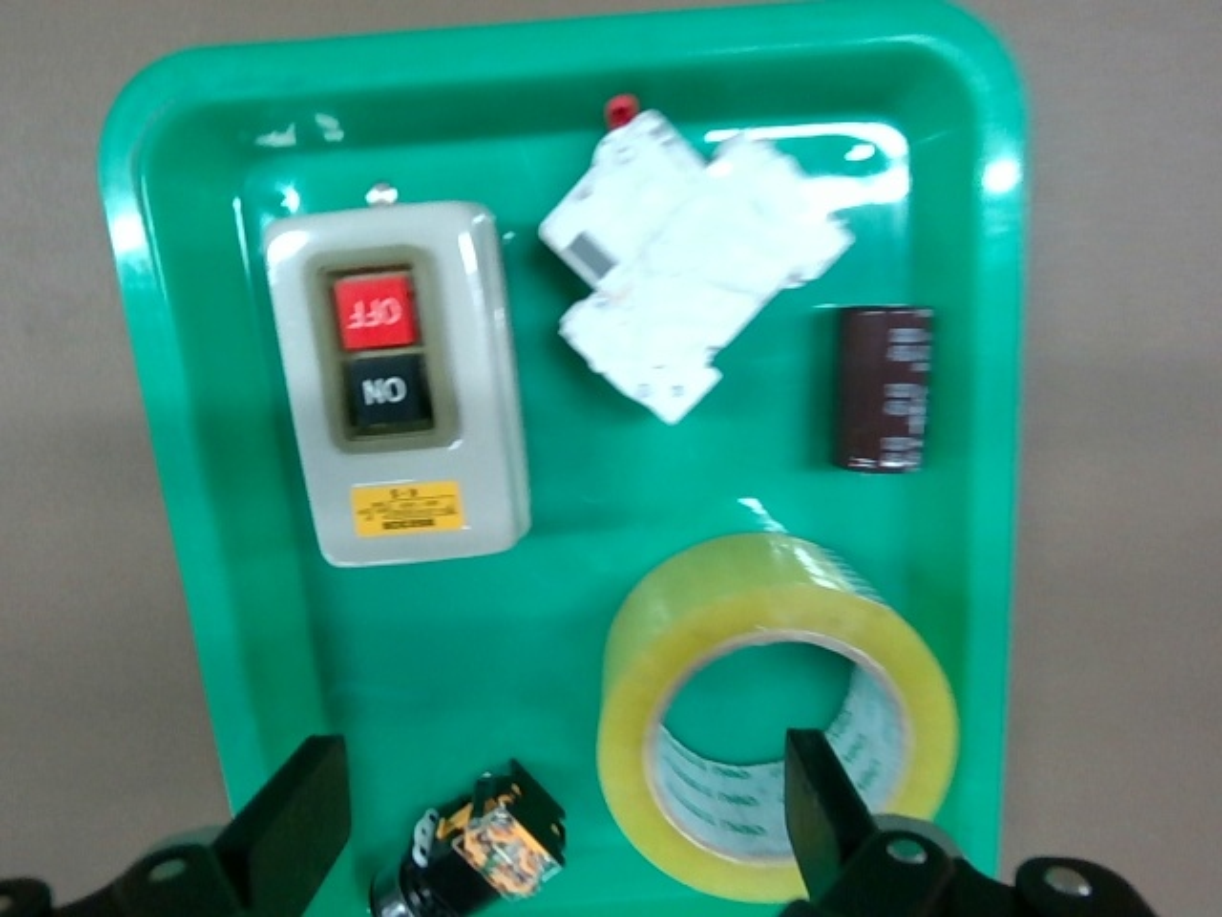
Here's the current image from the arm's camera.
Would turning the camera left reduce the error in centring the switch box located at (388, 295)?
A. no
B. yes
B
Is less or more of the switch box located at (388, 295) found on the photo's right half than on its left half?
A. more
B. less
B
